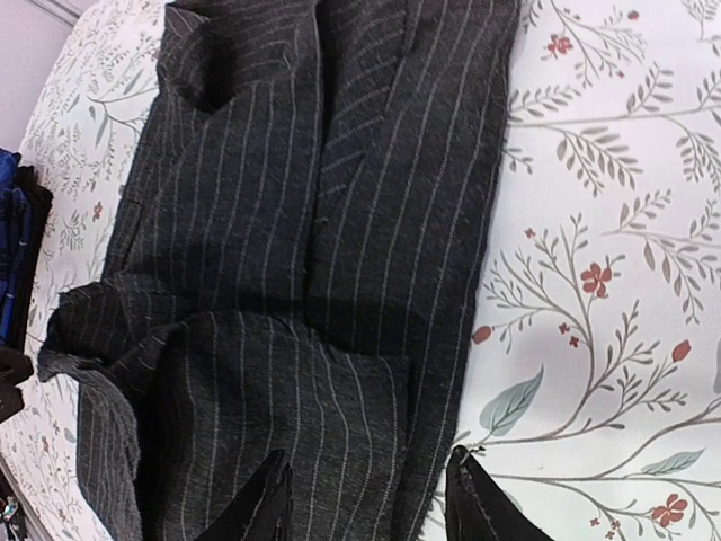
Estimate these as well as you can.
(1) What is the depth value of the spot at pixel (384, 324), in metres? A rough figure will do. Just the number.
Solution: 0.15
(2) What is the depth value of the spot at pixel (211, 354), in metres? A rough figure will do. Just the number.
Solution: 0.14
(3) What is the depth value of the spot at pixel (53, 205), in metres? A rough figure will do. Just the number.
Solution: 0.31
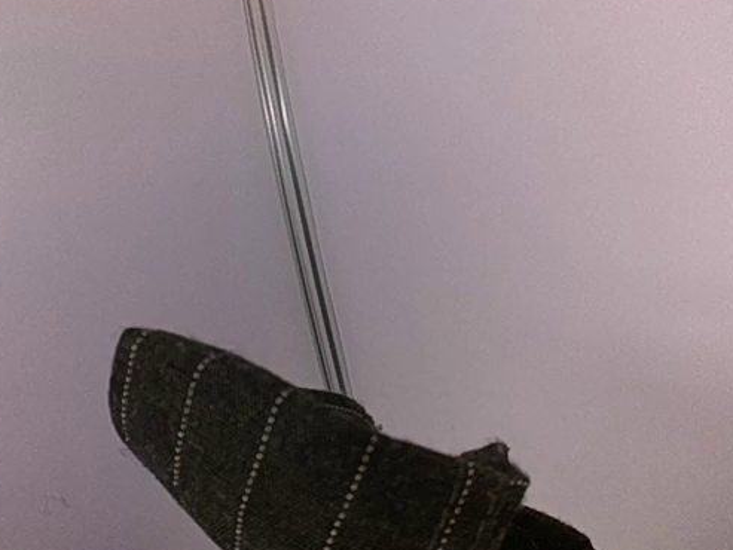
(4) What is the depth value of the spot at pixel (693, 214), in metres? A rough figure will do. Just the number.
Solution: 0.30
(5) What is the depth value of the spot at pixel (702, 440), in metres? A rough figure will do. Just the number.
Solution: 0.33
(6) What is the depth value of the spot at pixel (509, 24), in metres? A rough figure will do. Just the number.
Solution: 0.38
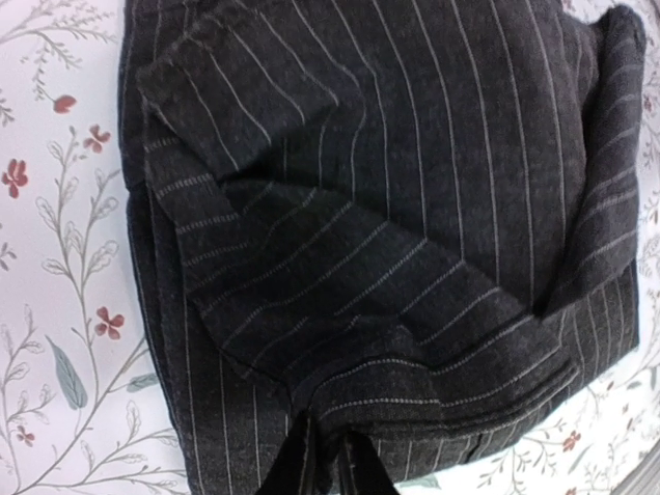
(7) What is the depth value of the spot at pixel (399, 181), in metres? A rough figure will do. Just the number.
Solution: 0.11
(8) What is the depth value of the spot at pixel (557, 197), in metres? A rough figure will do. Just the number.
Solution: 0.09
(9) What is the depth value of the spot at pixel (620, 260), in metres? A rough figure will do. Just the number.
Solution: 0.08
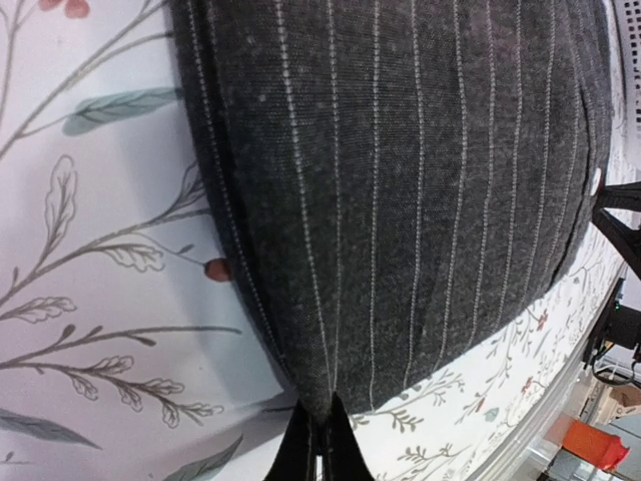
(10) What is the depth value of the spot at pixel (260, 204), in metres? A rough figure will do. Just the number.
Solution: 0.07
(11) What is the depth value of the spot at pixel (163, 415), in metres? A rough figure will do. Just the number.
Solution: 0.07
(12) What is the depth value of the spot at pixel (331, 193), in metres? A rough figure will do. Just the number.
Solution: 0.08
